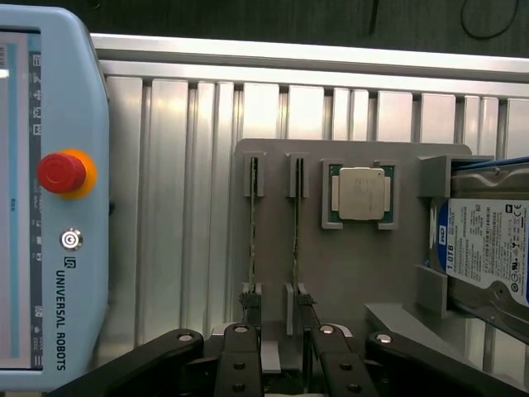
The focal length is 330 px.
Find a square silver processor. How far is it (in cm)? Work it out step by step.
Pixel: (360, 196)
Edge pixels: (362, 168), (362, 220)
Size in the image = 220 - 168 = 52 px
True size ≈ 4.3 cm
Distance from the camera = focal length * true size / size in the image = 330 * 4.3 / 52 = 27.3 cm
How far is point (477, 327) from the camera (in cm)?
29.8
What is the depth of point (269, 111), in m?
0.286
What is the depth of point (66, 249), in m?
0.246
